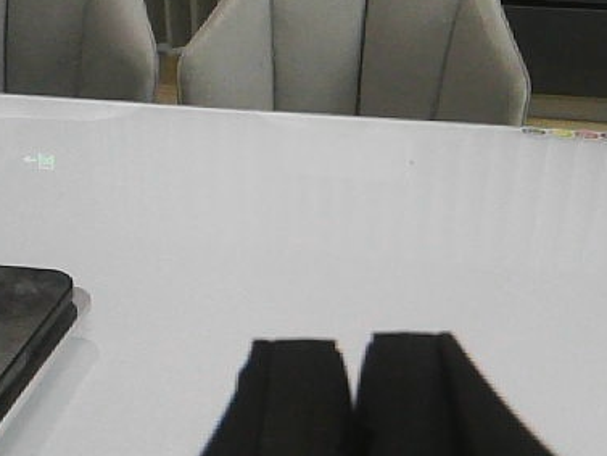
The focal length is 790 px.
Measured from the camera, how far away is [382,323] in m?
0.50

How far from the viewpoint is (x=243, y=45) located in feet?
3.66

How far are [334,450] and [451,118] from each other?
1.02m

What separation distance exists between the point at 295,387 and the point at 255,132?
724 millimetres

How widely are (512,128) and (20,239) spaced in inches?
20.35

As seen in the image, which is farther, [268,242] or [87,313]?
[268,242]

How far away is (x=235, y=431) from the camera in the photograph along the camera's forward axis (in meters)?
0.10

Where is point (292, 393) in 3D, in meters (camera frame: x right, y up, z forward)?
(-0.001, -0.022, 0.106)

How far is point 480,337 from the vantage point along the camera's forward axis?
1.595 ft

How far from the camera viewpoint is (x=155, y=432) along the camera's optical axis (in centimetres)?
40.3

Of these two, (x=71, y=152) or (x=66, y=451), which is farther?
(x=71, y=152)

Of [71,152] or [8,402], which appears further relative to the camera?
[71,152]

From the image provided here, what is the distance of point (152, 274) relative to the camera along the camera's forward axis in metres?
0.55

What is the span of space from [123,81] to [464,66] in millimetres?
467

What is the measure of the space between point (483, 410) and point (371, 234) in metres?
0.52

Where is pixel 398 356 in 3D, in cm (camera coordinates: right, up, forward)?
(1.4, -1.9, 11.9)

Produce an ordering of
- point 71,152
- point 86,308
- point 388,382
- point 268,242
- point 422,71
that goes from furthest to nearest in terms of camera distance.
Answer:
point 422,71 > point 71,152 > point 268,242 > point 86,308 > point 388,382

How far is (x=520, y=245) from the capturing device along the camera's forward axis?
0.60 metres

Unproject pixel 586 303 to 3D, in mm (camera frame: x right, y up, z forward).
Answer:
(188, -50, 524)

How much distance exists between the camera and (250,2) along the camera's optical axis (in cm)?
111.4

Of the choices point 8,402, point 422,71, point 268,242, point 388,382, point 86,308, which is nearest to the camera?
point 388,382

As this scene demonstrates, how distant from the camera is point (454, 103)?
3.524 feet

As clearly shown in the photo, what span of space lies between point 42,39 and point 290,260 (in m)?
0.77
